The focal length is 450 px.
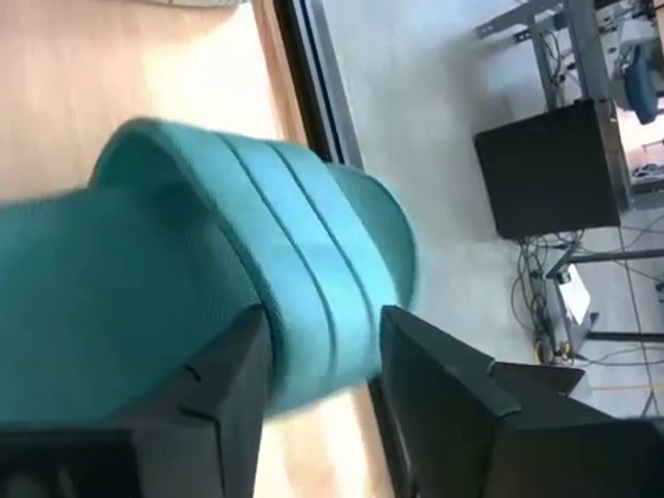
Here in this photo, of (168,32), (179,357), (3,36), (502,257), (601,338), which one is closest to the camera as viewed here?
(179,357)

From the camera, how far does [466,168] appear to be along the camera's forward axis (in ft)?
8.148

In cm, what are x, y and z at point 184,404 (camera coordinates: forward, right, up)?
(6.0, -2.0, -2.1)

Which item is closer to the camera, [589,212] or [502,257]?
[589,212]

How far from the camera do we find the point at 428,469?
83mm

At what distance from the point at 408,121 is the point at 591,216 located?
0.990m

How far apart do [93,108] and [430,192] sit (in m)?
2.104

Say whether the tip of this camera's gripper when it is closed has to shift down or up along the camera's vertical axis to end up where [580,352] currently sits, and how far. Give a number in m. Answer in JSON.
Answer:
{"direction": "down", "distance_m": 0.616}

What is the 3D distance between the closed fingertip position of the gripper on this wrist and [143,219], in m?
0.078

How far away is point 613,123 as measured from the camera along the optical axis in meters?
2.263

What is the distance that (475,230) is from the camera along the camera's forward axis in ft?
8.125

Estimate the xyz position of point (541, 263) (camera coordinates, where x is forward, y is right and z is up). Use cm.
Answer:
(283.1, 125.6, -8.7)

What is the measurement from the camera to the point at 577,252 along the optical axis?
2867mm

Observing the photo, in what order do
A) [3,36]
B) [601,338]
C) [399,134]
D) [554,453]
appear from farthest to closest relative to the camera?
[601,338]
[399,134]
[3,36]
[554,453]

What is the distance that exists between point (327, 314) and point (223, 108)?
0.164m

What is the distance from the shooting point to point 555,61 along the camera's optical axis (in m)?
2.749

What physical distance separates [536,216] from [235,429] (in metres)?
2.582

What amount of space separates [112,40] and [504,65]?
10.483 feet

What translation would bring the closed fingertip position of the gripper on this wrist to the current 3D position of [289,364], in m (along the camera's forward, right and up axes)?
(-0.004, -0.011, -0.010)

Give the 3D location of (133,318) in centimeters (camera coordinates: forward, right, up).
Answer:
(13.6, -6.2, -2.2)

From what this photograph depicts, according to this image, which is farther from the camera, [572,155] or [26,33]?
[572,155]

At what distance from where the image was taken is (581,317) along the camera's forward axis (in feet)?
9.586

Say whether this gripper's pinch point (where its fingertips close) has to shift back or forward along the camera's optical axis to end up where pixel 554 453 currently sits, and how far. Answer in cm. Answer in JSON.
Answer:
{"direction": "back", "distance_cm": 5.8}

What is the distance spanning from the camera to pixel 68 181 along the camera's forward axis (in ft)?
0.580

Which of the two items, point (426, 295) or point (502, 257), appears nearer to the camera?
point (426, 295)

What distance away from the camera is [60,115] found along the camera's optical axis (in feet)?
0.580

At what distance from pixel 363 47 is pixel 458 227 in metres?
1.002
